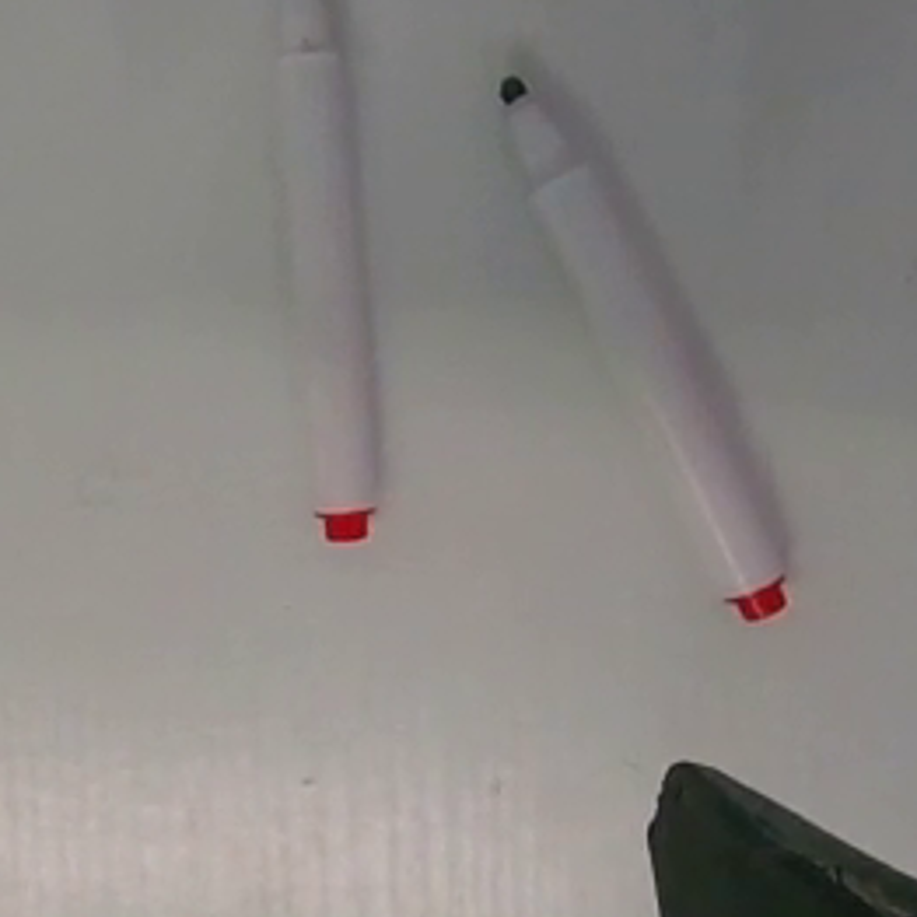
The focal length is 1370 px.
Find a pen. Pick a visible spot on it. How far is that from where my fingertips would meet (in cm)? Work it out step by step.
Where the fingertips would meet: at (256, 781), depth: about 14.9 cm
Pen: at (638, 330), depth: about 20.0 cm
Forward = object depth - fingertip depth = 20.0 - 14.9 = 5.1 cm
Right of the fingertips: about 5.5 cm
Down from the fingertips: about -6.0 cm
Total distance = sqrt(forward^2 + right^2 + down^2) = sqrt(5.1^2 + 5.5^2 + (-6.0)^2) = 9.6 cm
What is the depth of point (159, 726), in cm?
23.5
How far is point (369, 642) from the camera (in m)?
0.22
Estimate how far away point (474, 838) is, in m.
0.23
